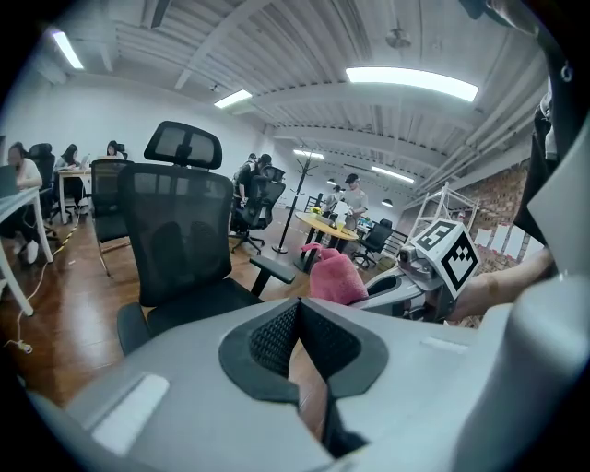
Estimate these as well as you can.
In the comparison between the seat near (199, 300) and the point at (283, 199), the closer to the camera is the seat near (199, 300).
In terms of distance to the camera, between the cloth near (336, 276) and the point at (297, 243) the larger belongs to the point at (297, 243).
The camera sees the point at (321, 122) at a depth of 2.93 metres.
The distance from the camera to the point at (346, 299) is 0.17 metres.
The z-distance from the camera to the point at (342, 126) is 2.82 metres.
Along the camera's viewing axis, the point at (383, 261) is 2.70 metres out.
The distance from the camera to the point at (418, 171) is 3.01 metres.
